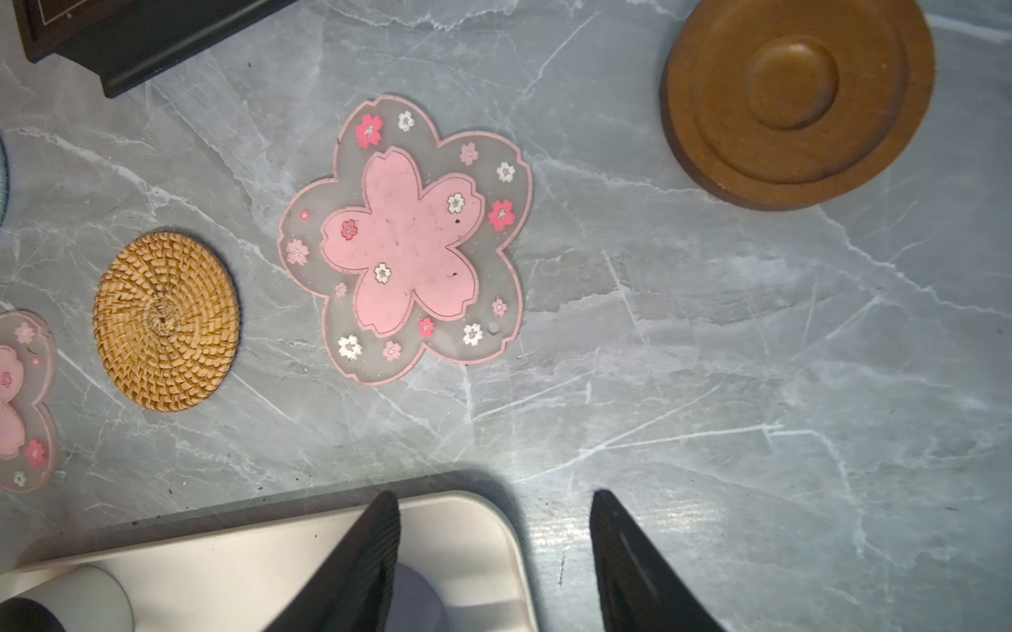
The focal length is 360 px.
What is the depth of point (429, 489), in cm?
20.5
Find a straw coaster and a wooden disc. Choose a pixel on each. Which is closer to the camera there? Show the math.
Straw coaster: at (166, 306), depth ~ 22.7 cm
Wooden disc: at (796, 86), depth ~ 16.8 cm
Comparison: 16.8 < 22.7
Closer to the camera: wooden disc
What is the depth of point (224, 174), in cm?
22.4
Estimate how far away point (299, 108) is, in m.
0.216
